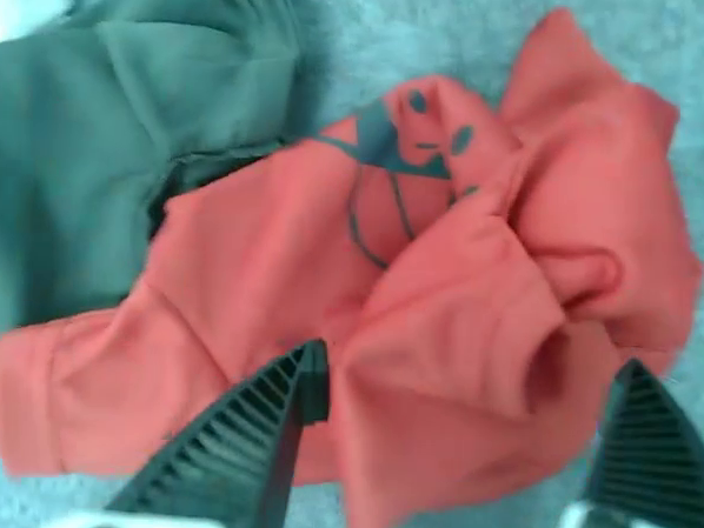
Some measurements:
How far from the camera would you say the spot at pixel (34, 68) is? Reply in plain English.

The camera sees the spot at pixel (34, 68) at a depth of 15.5 cm.

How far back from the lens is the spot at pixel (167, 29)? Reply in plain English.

From where the picture was taken, the spot at pixel (167, 29) is about 16.9 cm away.

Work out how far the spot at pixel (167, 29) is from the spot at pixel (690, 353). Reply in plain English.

Between the spot at pixel (167, 29) and the spot at pixel (690, 353), the distance is 21.8 cm.

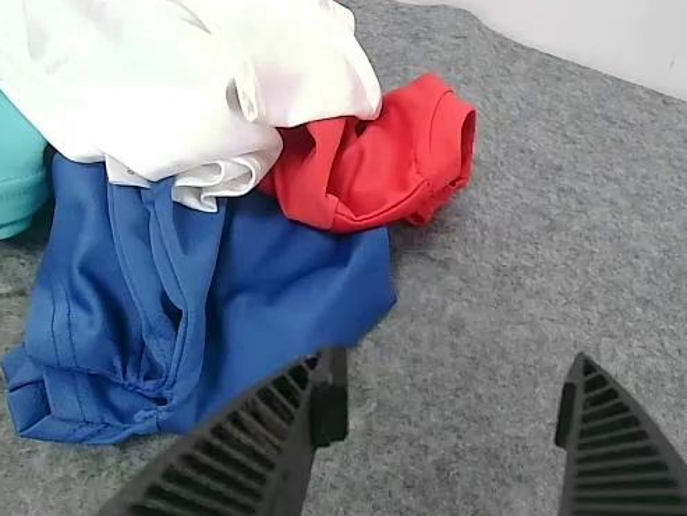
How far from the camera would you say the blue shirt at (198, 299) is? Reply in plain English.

The camera sees the blue shirt at (198, 299) at a depth of 26.5 cm.

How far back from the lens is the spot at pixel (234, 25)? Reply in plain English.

From where the picture was taken, the spot at pixel (234, 25) is about 30.0 cm away.

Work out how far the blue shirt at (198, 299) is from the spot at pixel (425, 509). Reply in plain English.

Between the blue shirt at (198, 299) and the spot at pixel (425, 509), the distance is 13.5 cm.

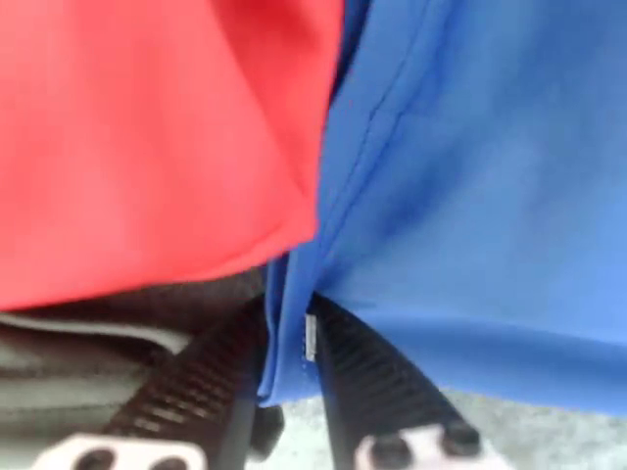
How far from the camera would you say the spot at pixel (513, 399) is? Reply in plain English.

The camera sees the spot at pixel (513, 399) at a depth of 13.1 cm.

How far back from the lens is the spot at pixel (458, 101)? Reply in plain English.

From where the picture was taken, the spot at pixel (458, 101) is about 10.5 cm away.

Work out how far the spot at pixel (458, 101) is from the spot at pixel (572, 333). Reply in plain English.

Between the spot at pixel (458, 101) and the spot at pixel (572, 333), the distance is 7.7 cm.

